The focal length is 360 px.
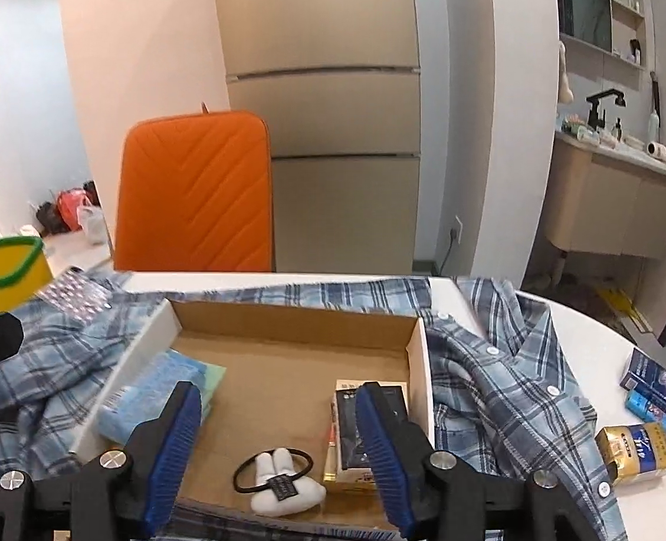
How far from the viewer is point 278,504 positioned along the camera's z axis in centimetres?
18.0

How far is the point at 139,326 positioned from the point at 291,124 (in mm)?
748

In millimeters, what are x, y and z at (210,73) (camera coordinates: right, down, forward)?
(-474, -827, 1280)

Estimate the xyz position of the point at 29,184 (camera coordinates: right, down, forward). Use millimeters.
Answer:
(-2450, -780, 2152)

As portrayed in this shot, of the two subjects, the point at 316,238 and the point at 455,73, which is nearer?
the point at 316,238

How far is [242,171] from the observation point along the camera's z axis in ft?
1.857

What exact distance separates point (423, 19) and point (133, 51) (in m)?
1.217

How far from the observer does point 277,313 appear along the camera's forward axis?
0.324 metres

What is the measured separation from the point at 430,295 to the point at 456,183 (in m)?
1.130

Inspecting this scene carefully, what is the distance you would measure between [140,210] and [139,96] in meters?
1.035

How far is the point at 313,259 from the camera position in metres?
1.159

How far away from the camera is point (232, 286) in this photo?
1.408 ft

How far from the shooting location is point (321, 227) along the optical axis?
1.099m

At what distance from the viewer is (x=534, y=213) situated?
3.698 ft

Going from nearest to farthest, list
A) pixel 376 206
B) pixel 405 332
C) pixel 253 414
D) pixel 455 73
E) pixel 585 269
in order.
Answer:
pixel 253 414 < pixel 405 332 < pixel 376 206 < pixel 455 73 < pixel 585 269

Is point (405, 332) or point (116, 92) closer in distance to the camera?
point (405, 332)

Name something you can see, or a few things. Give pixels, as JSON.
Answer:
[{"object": "dark small box", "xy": [350, 434]}, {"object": "white bunny hair tie", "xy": [282, 482]}]

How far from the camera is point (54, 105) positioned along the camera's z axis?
2196 millimetres
